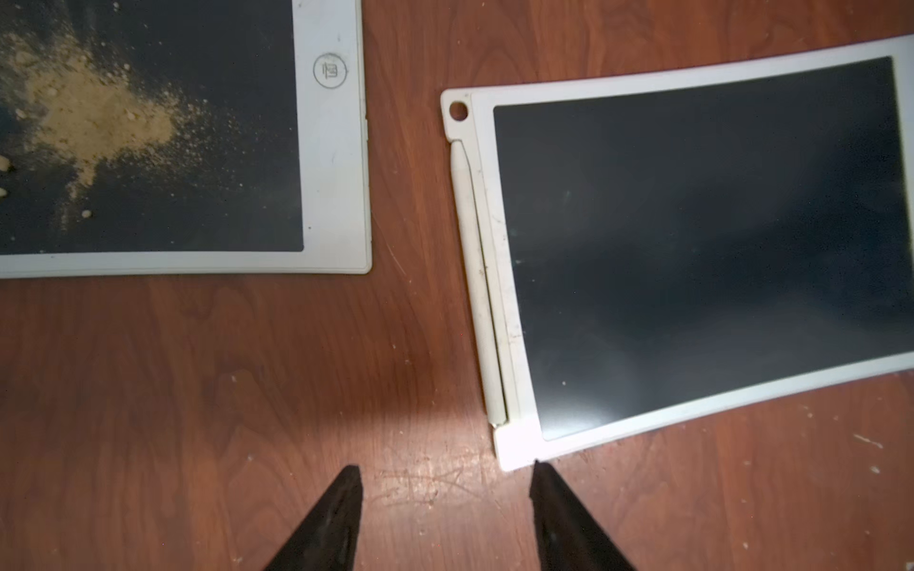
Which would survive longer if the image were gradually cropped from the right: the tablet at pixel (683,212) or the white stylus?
the white stylus

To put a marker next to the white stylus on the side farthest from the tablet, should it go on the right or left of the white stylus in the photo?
left

